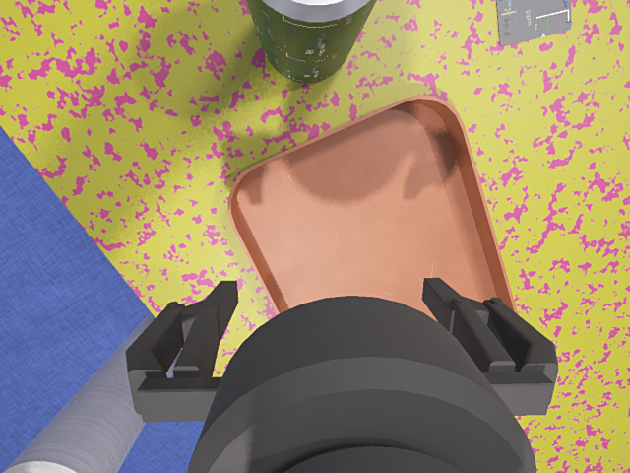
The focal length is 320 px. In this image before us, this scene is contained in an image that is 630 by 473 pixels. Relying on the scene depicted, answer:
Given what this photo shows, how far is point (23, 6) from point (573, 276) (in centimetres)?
47.4

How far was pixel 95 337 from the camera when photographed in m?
1.266

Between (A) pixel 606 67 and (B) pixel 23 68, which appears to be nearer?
(B) pixel 23 68

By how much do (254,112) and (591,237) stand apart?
303mm

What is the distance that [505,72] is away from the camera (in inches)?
9.60

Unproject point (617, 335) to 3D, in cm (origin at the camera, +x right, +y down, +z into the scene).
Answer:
(28.8, 9.4, 30.8)

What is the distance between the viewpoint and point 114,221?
0.256m

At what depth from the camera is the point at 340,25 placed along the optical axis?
132 mm

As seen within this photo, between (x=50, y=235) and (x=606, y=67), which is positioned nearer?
(x=606, y=67)

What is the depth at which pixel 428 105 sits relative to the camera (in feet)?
0.786

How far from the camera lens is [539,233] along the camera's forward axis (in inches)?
10.93

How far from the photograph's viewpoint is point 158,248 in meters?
0.264

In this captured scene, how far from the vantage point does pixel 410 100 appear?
22.1cm

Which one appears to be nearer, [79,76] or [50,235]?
[79,76]

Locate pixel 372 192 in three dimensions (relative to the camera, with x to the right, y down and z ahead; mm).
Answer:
(46, -35, 258)

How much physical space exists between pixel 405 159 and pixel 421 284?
0.353ft

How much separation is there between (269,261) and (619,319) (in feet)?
1.085
